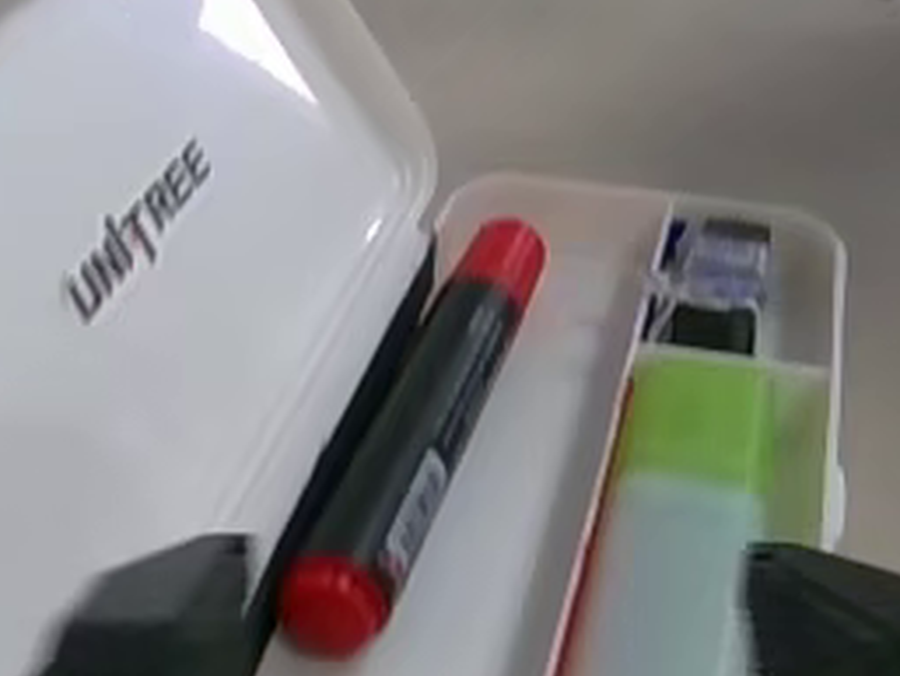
How far should the jaws open to grab the red marker, in inches? Use a full sentence.
Answer:
From the image, the width of the red marker is estimated at 0.7 inches.
In this picture, how far from the camera is the red marker, in inches? Use a full sentence.
Answer:
Relative to the camera, the red marker sits at a depth of 9.0 inches.
